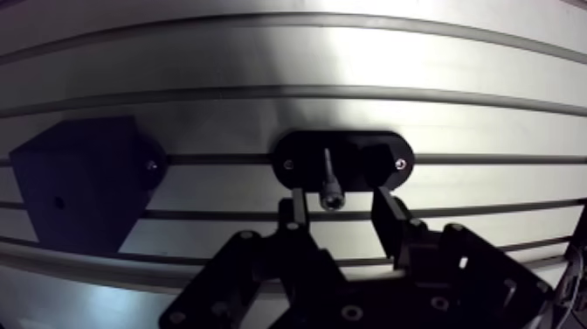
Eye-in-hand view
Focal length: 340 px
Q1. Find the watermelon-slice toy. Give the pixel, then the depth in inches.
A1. I don't see the watermelon-slice toy anywhere in the frame.

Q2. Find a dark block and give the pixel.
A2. (x=78, y=192)

